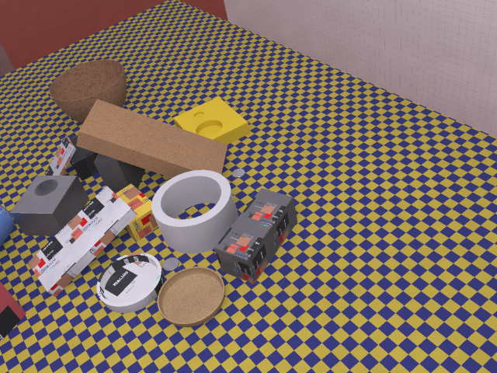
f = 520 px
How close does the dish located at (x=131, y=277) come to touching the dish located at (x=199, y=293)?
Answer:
5mm
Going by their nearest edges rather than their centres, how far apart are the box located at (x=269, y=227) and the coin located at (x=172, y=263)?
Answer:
56mm
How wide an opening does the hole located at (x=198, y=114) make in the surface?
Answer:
16mm
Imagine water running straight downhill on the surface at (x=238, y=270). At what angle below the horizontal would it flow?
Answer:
90°
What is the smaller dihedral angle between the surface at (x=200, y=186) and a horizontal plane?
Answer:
90°
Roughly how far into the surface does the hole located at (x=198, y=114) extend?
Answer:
4mm
